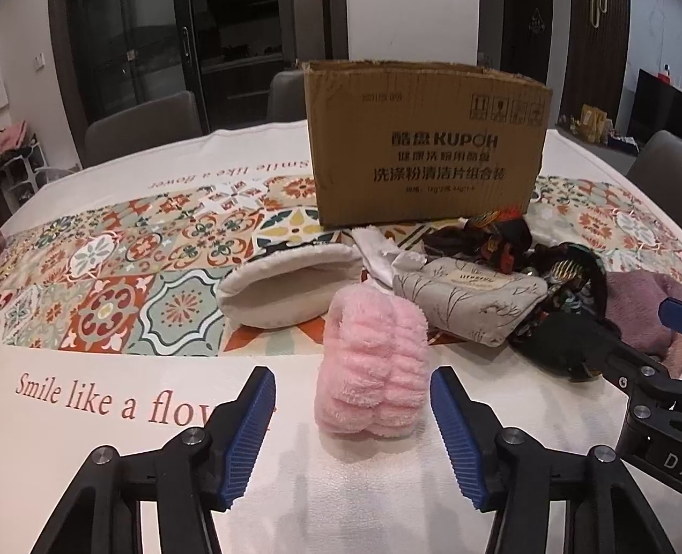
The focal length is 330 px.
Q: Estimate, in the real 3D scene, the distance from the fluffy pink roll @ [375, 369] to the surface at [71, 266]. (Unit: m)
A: Roughly 0.408 m
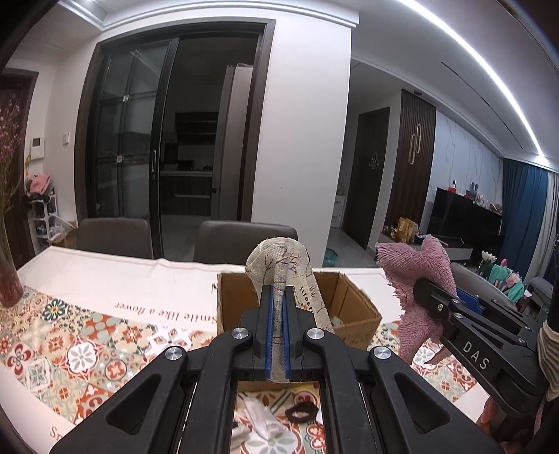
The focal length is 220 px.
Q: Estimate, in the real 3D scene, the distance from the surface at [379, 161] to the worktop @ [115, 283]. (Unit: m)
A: Roughly 3.127 m
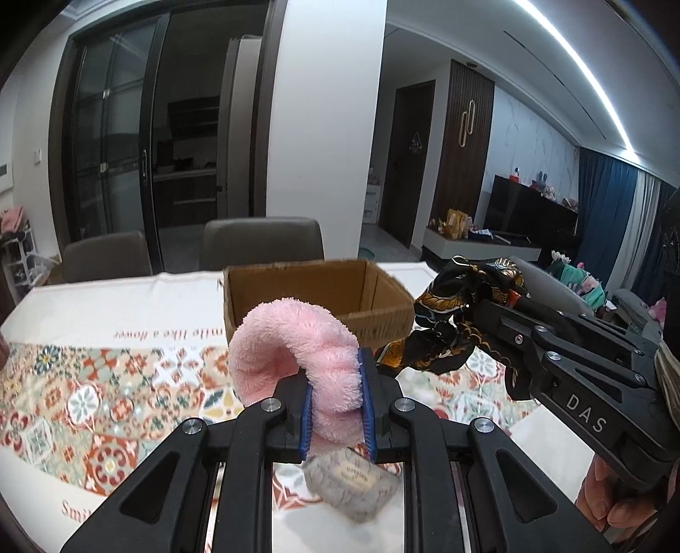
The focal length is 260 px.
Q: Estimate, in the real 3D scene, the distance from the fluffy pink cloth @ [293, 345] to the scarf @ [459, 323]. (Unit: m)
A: Roughly 0.089 m
